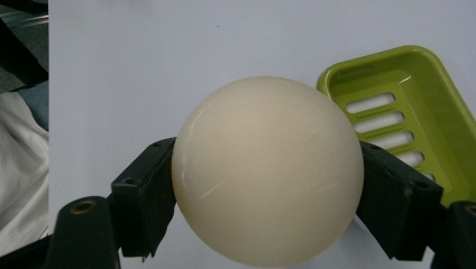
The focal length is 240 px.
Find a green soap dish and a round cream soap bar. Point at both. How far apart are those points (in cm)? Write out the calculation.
Green soap dish: at (391, 87), depth: about 20.1 cm
Round cream soap bar: at (268, 164), depth: about 7.5 cm
Gap across the image: about 12.8 cm
Depth gap = 20.1 - 7.5 = 12.6 cm
Distance = sqrt(gap across the image^2 + depth gap^2) = sqrt(12.8^2 + 12.6^2) = 18.0 cm
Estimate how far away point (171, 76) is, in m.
0.23
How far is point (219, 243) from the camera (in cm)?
7.8
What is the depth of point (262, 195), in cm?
7.5
